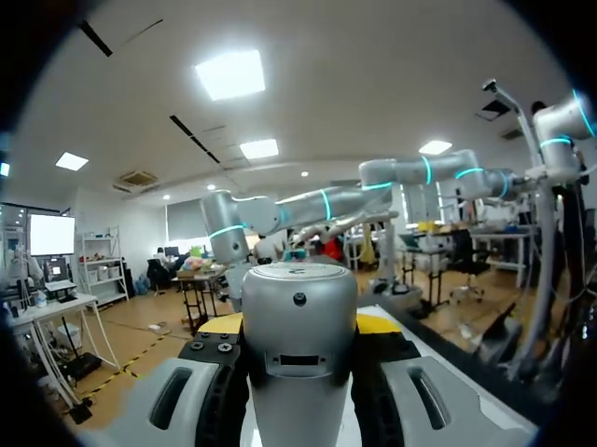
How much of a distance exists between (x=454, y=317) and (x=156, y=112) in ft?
13.174

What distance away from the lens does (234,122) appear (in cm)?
224.3

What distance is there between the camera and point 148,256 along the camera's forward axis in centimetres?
414.0

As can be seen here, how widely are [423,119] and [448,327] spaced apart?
2.958 meters

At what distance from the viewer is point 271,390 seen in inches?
2.58

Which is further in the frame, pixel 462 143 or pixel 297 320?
pixel 462 143

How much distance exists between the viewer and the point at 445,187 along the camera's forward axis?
427.7 centimetres

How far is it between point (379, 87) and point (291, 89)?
3.380 feet

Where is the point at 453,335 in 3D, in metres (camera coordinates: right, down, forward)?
(1.374, 0.962, 1.216)

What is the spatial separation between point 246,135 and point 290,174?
1.954 meters

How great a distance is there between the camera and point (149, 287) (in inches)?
155.12

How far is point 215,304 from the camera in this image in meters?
2.951

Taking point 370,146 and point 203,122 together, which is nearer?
point 203,122

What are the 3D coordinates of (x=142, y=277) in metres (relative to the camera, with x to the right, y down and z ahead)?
(-4.215, 1.219, 3.802)

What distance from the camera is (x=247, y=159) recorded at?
3.557m

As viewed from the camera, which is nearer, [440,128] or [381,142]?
[440,128]

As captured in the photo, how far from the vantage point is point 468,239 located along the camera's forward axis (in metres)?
1.994

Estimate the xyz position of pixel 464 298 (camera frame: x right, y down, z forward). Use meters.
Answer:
(2.095, 0.886, 1.825)

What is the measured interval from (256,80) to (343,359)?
2.118m

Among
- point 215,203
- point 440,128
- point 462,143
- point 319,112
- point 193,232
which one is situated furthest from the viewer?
point 193,232

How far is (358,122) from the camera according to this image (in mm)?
2622

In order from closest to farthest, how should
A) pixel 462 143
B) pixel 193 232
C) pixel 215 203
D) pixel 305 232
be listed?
pixel 215 203 → pixel 305 232 → pixel 462 143 → pixel 193 232

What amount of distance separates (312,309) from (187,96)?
2352mm
